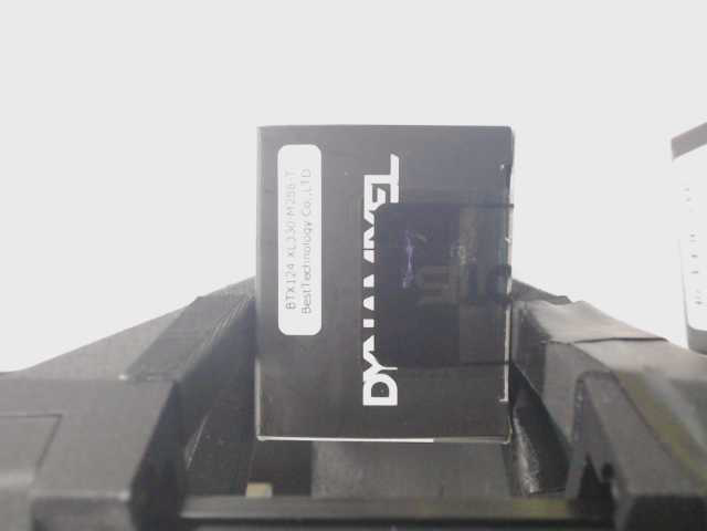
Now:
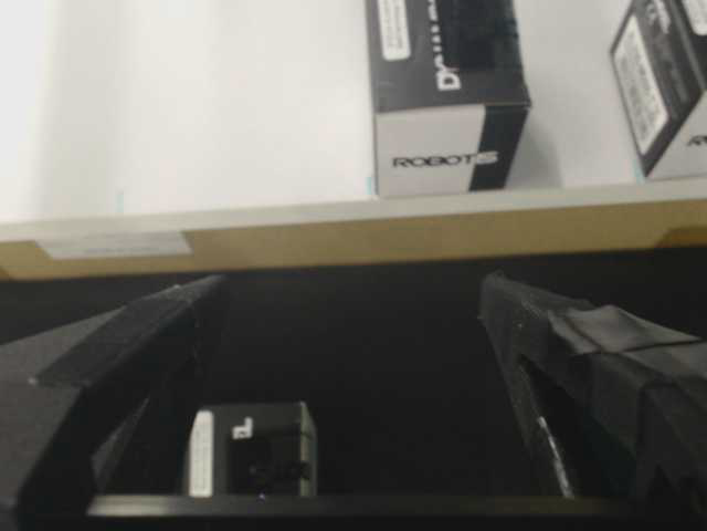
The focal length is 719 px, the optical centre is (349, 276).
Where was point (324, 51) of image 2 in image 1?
[243, 109]
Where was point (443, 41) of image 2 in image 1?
[384, 284]
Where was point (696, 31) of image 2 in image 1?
out of view
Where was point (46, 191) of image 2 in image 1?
out of view
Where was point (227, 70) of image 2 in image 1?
[107, 132]
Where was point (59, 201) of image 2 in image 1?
out of view
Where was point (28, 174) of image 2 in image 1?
out of view
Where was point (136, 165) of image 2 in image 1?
out of view
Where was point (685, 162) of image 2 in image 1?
out of view
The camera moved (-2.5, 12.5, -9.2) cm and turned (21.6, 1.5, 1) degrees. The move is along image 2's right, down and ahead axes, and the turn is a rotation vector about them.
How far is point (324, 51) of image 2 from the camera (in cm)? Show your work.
Same point in image 1: (243, 109)
Lens distortion: small
With the camera's turn undone = (243, 109) rotated by (-21.6, -1.5, -1) degrees = (225, 386)
Disparity in y = 386 - 51 = 335 px
Pixels from centre = 386 - 276 = 110 px
Depth = (focal length * move down - pixels from centre * move ahead) / disparity = (719 * 12.5 - 110 * (-9.2)) / 335 = (8987.5 - (-1012)) / 335 = 9999.5 / 335 = 29.8 cm
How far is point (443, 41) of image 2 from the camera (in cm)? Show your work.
Same point in image 1: (384, 284)
Lens distortion: small
With the camera's turn undone = (384, 284) rotated by (-21.6, -1.5, -1) degrees = (370, 569)
Disparity in y = 569 - 41 = 528 px
Pixels from centre = 569 - 276 = 293 px
Depth = (focal length * move down - pixels from centre * move ahead) / disparity = (719 * 12.5 - 293 * (-9.2)) / 528 = (8987.5 - (-2695.6)) / 528 = 11683.1 / 528 = 22.1 cm
